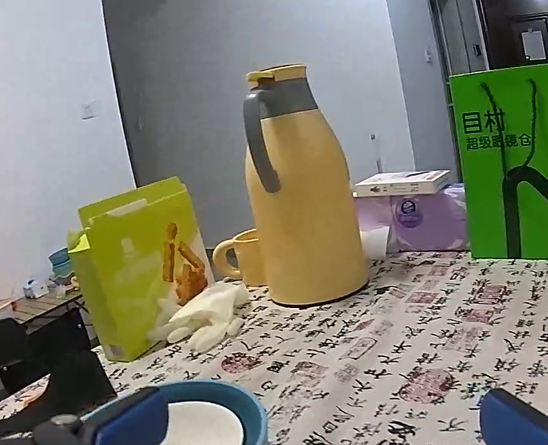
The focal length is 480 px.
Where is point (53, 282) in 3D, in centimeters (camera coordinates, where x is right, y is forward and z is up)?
(-117.8, 234.4, -28.8)

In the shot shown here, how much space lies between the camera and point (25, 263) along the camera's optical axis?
2.38m

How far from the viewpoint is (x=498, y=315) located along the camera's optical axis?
0.47 m

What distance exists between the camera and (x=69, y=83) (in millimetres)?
2624

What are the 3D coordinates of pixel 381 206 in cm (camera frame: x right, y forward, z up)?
(17.4, 76.6, 2.7)

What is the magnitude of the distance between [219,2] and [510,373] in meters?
3.70

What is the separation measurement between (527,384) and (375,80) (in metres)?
2.82

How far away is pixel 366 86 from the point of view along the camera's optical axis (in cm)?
296.7

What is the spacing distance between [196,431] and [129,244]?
0.35 m

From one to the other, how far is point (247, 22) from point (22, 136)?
1.83 metres

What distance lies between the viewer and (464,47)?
401.8 centimetres

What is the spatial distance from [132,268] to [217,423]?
1.124 ft

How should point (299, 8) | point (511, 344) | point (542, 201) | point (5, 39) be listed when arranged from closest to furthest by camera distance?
point (511, 344) < point (542, 201) < point (5, 39) < point (299, 8)

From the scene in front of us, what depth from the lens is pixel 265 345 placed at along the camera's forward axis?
1.755 ft

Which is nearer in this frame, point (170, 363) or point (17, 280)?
point (170, 363)

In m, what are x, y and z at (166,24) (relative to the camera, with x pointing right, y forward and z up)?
(-0.956, 3.858, 1.738)

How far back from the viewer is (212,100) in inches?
147.91

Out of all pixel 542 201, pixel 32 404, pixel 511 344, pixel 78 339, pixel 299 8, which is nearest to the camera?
pixel 511 344

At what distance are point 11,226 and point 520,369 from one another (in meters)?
2.57

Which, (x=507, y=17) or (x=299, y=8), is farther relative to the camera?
(x=507, y=17)

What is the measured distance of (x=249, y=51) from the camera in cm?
342.3

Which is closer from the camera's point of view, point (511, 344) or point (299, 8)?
point (511, 344)

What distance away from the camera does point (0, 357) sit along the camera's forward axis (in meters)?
0.15
